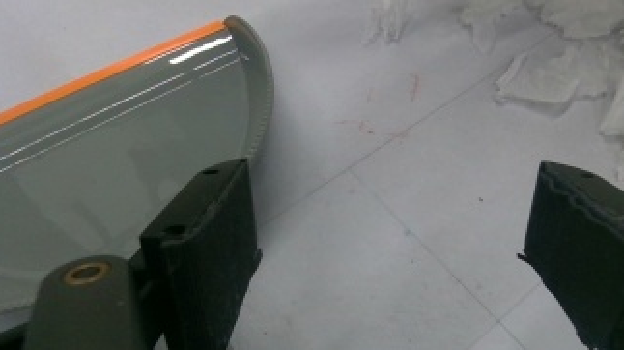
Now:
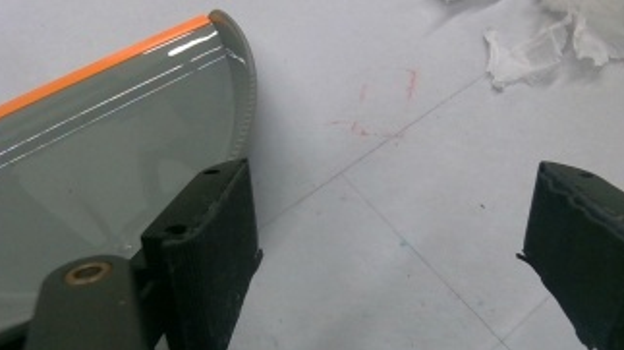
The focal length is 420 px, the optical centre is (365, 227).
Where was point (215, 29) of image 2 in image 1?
[230, 34]
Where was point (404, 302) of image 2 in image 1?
[409, 285]
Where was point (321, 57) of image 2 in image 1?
[330, 61]
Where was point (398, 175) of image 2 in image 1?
[403, 170]
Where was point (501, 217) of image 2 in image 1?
[498, 209]
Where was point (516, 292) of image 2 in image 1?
[512, 277]
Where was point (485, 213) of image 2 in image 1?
[484, 206]
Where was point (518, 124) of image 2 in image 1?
[514, 125]
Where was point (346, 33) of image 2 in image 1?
[354, 40]
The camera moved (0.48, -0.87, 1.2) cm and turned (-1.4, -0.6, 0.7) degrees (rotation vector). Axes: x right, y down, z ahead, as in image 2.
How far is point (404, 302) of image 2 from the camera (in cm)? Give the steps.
Match in image 1: (409, 285)
Lens distortion: small
Corrected for the turn = (409, 285) rotated by (1.4, 0.6, -0.7) degrees = (414, 274)
Parallax in y = 274 - 302 = -28 px
Pixels from centre = 274 - 227 = 47 px
Depth = (focal length * move down - pixels from centre * move ahead) / parallax = (420 * (-0.87) - 47 * 1.2) / (-28) = (-365.4 - 56.4) / (-28) = -421.8 / (-28) = 15.1 cm
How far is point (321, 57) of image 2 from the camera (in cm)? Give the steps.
Match in image 1: (330, 61)
Lens distortion: small
Corrected for the turn = (330, 61) rotated by (1.4, 0.6, -0.7) degrees = (332, 50)
Parallax in x = 332 - 321 = 11 px
Pixels from centre = 332 - 365 = -33 px
Depth = (focal length * move right - pixels from centre * move ahead) / parallax = (420 * 0.48 - (-33) * 1.2) / 11 = (201.6 - (-39.6)) / 11 = 241.2 / 11 = 21.9 cm
